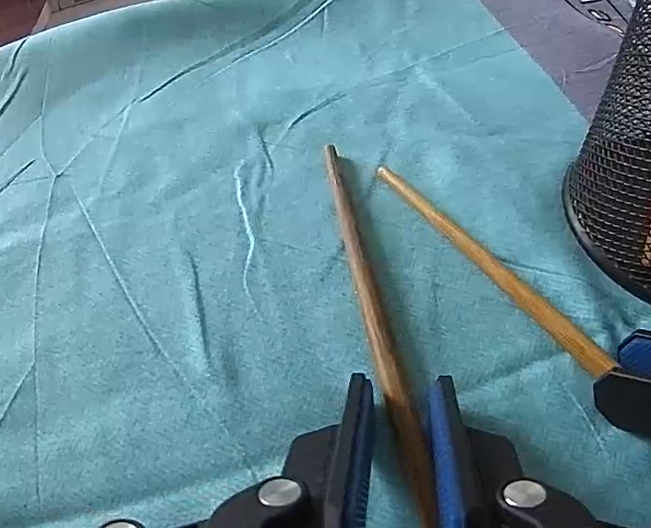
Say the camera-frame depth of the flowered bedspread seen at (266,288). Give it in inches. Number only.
No flowered bedspread visible.

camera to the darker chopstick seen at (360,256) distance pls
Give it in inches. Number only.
6.0

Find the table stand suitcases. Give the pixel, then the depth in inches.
Not in frame.

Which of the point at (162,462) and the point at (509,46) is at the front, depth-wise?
point at (162,462)

